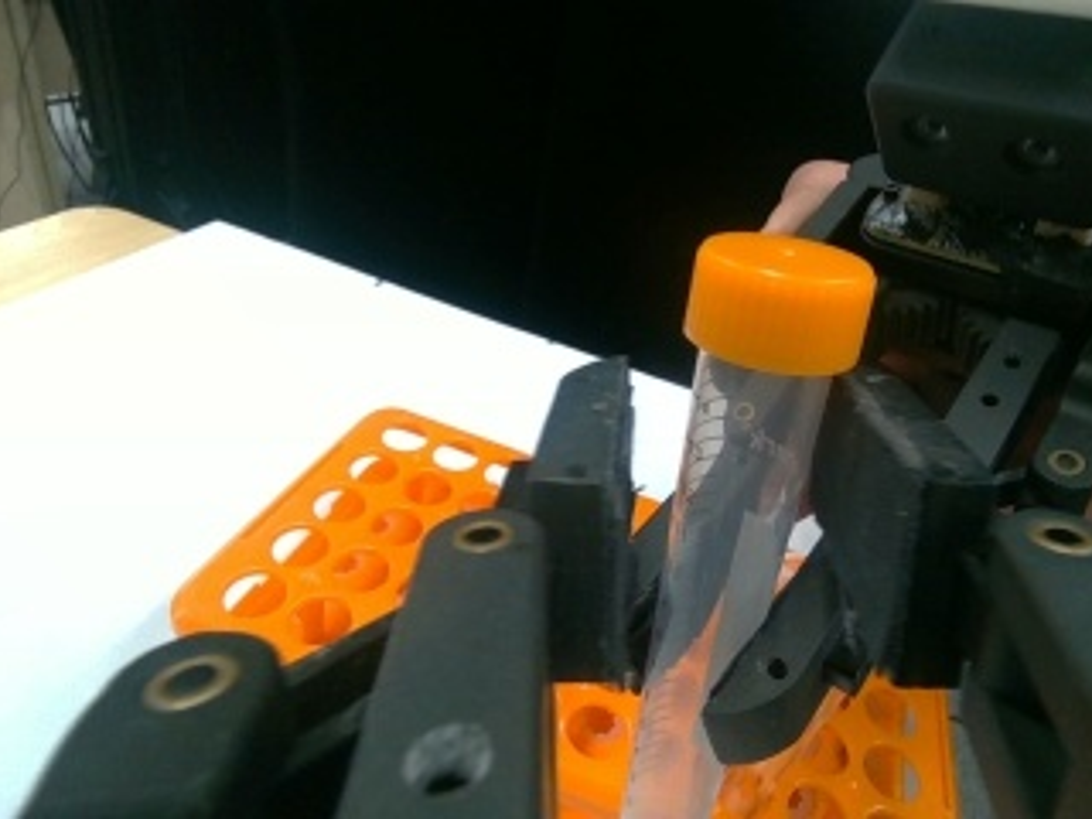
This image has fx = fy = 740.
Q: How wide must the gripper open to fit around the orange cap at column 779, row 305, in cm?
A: 2.1
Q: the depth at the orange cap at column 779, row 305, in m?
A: 0.080
